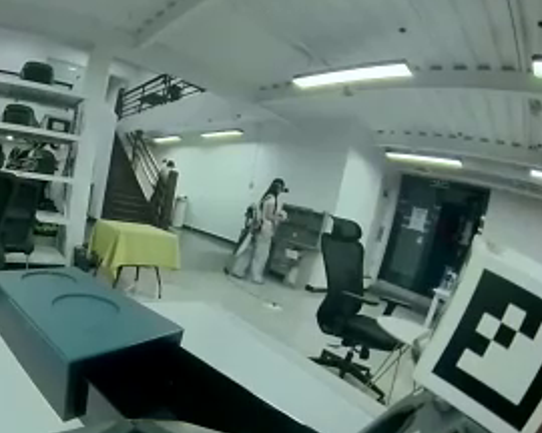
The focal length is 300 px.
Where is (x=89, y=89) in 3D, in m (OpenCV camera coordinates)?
(-1.908, -1.569, 3.002)

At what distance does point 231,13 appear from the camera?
2.87m

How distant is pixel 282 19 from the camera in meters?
2.92

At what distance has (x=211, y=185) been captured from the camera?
6548 mm

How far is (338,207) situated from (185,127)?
3257 mm

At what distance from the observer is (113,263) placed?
2273mm

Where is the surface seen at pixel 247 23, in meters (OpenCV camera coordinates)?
(-0.098, -1.970, 3.040)

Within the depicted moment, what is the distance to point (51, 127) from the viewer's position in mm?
2446

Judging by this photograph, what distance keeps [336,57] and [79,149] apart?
3005mm

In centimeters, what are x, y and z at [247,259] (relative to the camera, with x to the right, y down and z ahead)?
(-33.4, 65.3, 475.0)

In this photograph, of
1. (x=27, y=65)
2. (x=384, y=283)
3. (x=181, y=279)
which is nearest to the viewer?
(x=27, y=65)

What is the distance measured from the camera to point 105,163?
482.6 centimetres

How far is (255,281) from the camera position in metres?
4.72

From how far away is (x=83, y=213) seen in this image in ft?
9.66

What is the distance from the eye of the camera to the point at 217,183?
6446mm

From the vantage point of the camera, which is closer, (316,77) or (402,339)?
(402,339)

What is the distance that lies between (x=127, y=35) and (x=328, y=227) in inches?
152.41

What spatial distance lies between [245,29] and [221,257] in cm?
362.7

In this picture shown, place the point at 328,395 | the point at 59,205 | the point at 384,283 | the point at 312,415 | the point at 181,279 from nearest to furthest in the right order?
the point at 312,415
the point at 328,395
the point at 59,205
the point at 181,279
the point at 384,283

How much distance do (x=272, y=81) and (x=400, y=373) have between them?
12.776ft

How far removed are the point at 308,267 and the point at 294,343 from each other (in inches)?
94.28

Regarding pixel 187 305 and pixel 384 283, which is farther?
pixel 384 283

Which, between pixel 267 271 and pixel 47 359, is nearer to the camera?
pixel 47 359
